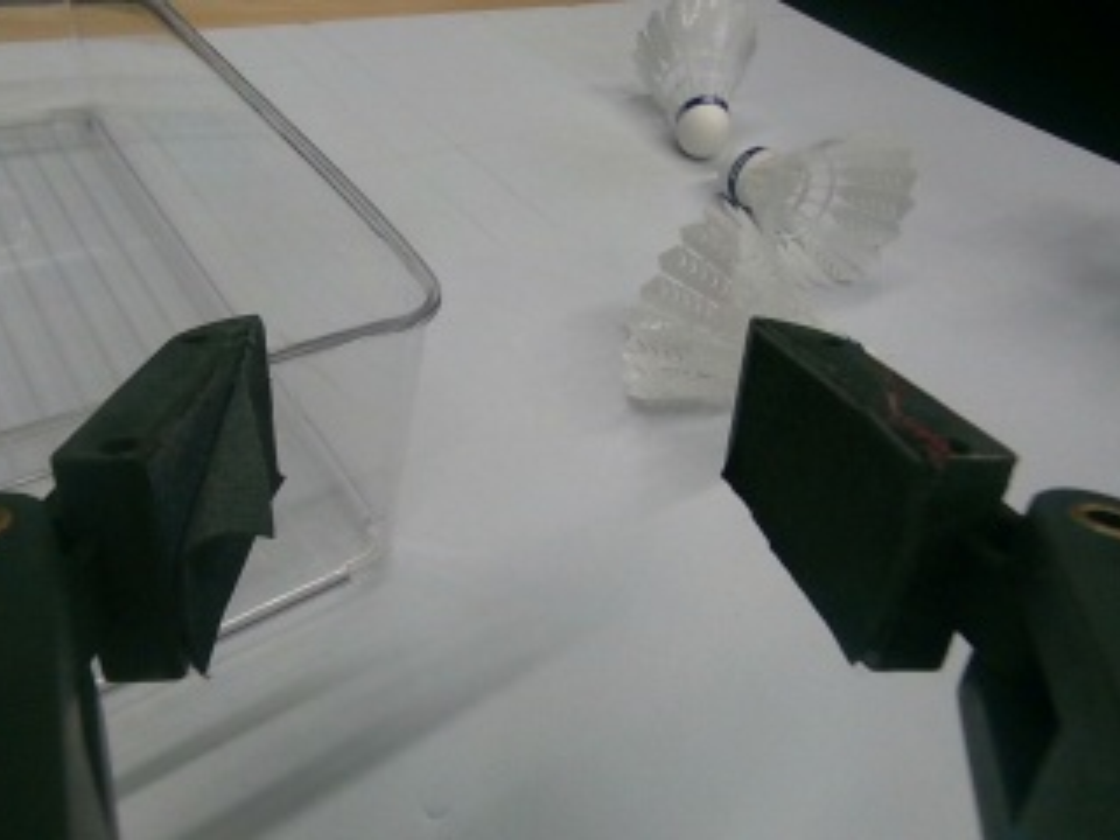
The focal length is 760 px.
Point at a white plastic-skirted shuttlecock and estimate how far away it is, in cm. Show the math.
Location: (719, 285)
Endpoints: (628, 393), (769, 252)
Size in the image = sqrt((769 - 628)^2 + (393 - 252)^2) = 199 px
Physical size: about 6.0 cm
Distance = focal length * physical size / size in the image = 760 * 6.0 / 199 = 22.9 cm
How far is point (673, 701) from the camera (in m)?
0.170
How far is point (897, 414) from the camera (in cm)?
8.2
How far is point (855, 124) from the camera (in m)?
0.458
